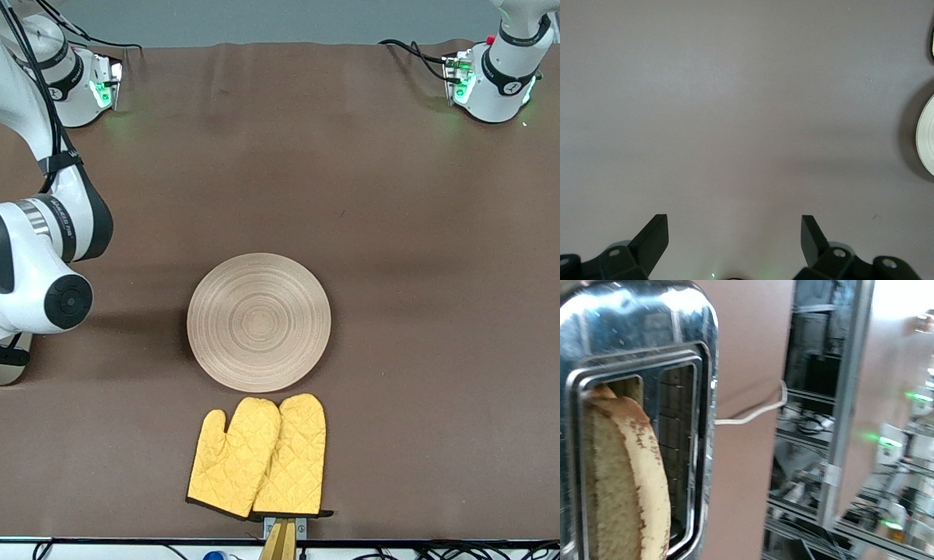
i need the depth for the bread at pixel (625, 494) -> 20.2 cm
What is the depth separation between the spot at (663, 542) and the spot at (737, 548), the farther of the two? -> 61.8 cm
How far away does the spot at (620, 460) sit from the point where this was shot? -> 19.7 cm
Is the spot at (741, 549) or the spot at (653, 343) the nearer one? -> The spot at (653, 343)
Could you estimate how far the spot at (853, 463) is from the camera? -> 164.5 cm
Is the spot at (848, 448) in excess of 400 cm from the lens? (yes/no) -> No
